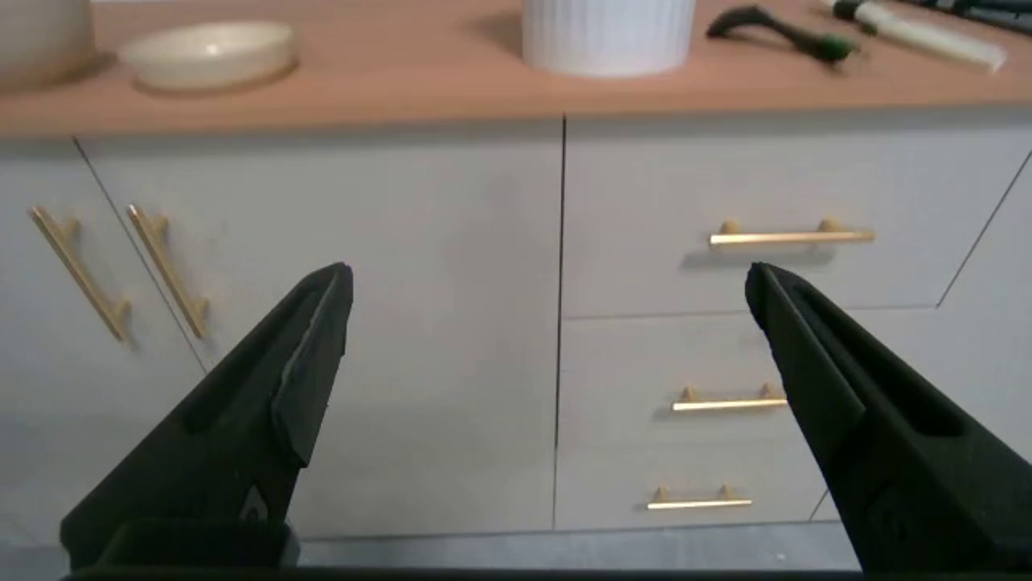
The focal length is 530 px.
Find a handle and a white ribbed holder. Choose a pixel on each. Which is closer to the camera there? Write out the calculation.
Handle: pixel (58, 233), depth ≈ 39.4 cm
White ribbed holder: pixel (589, 37), depth ≈ 33.8 cm
Comparison: 33.8 < 39.4
Closer to the camera: white ribbed holder
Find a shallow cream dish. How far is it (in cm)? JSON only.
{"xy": [181, 66], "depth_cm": 33.7}
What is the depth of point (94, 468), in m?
0.60
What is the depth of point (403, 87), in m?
0.34
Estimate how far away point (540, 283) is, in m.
0.44
